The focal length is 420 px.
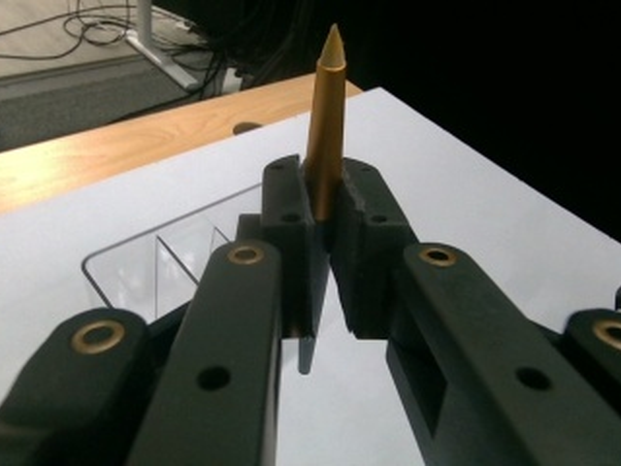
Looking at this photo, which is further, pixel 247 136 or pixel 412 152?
pixel 412 152

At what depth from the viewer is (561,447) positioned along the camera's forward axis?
4.5cm

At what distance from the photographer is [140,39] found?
1863 mm

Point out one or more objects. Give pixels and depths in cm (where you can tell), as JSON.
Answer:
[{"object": "pen", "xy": [326, 123], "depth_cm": 9.6}, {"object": "clear plastic divided tray", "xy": [163, 261]}]

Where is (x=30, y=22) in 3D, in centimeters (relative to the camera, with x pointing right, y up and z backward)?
(-124.8, 93.8, -181.0)

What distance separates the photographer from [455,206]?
0.496 metres

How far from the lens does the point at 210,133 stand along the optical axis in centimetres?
50.4

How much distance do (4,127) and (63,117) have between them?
182 mm

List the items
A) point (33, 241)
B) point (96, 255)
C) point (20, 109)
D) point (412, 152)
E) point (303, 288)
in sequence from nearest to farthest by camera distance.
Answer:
point (303, 288) → point (96, 255) → point (33, 241) → point (412, 152) → point (20, 109)

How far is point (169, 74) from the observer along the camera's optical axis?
1800 mm

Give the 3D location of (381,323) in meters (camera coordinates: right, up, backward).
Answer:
(0.015, -0.019, -0.091)

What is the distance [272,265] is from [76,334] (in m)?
0.033

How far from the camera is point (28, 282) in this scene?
0.290 meters

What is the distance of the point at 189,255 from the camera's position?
26.1 cm

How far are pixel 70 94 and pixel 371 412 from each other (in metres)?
1.707

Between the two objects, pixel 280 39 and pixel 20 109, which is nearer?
pixel 20 109

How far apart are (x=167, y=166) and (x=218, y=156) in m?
0.056

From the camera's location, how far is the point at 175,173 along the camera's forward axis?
40.9 centimetres
